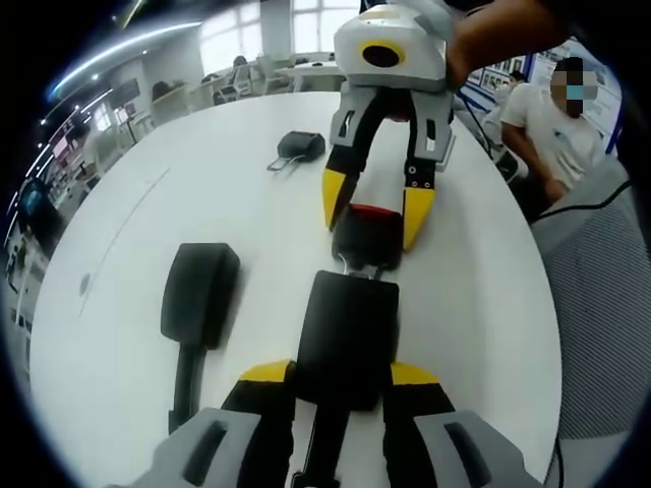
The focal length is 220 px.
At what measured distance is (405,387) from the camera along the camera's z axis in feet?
0.265

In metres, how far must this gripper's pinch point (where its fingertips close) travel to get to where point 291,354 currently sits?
0.036

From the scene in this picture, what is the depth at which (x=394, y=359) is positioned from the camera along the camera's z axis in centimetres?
12.9

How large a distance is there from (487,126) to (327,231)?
141.1 centimetres

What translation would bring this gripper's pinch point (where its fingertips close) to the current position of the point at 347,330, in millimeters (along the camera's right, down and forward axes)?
(3, -24, -12)

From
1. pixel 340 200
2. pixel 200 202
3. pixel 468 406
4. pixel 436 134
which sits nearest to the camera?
pixel 468 406

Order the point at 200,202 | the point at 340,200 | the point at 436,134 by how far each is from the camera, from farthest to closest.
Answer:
1. the point at 200,202
2. the point at 340,200
3. the point at 436,134

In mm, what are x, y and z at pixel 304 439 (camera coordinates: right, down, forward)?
(-19, 111, 99)

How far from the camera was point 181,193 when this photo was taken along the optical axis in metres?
0.233

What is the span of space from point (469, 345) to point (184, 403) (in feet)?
0.701

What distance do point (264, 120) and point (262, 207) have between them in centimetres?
29.8

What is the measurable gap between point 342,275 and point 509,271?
0.572 ft

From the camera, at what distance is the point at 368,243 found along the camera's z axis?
151 mm

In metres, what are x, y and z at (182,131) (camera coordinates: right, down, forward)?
(-0.432, -0.368, 0.412)

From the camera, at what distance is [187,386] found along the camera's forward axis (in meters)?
0.108

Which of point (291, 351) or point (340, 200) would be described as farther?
point (340, 200)

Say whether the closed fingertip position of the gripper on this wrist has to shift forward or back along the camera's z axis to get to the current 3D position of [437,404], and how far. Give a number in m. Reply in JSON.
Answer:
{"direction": "back", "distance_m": 0.050}

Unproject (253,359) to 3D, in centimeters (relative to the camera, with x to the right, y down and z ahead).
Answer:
(-5.5, 6.7, 12.8)

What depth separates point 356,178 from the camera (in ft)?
0.577

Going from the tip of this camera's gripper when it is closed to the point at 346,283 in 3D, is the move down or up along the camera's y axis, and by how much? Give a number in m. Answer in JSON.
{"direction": "up", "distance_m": 0.046}

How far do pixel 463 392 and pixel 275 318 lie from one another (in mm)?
146

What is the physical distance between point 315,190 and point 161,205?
0.735 feet

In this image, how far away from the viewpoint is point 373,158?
0.855 ft

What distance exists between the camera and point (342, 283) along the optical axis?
0.120m

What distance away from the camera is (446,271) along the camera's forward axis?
6.49 inches

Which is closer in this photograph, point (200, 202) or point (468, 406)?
point (468, 406)

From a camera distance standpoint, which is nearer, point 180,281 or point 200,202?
point 180,281
